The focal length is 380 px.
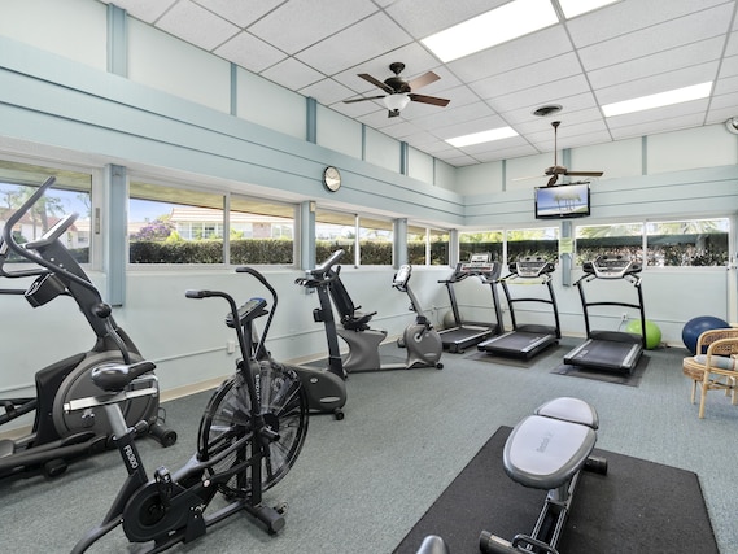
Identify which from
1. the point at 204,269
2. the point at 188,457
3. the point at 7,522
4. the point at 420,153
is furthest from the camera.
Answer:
the point at 420,153

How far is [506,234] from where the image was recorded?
854 centimetres

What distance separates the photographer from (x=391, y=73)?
4.55 metres

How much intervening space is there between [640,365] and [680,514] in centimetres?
383

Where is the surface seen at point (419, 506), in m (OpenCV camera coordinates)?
(0.28, 1.31, 2.19)

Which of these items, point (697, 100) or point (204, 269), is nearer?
point (204, 269)

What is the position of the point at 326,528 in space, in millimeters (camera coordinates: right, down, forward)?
(-230, 1326, 2000)

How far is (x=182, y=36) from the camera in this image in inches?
146

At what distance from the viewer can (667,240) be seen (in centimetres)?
694

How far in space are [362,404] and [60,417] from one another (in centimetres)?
243

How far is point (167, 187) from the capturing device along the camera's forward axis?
3.98 metres

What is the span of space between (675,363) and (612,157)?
3.73m

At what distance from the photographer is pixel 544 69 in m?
4.49

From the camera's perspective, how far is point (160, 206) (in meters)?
3.93

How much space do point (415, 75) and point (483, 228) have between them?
476 centimetres

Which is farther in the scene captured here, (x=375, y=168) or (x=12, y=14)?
(x=375, y=168)

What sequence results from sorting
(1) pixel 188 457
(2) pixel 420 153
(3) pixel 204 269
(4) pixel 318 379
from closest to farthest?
1. (1) pixel 188 457
2. (4) pixel 318 379
3. (3) pixel 204 269
4. (2) pixel 420 153

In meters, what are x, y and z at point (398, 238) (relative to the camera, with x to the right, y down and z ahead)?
(0.54, -0.73, 7.19)

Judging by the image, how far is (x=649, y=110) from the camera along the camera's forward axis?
18.6 feet

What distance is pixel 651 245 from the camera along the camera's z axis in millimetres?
7058

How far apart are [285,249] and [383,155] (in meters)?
2.64

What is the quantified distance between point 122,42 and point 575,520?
4921mm
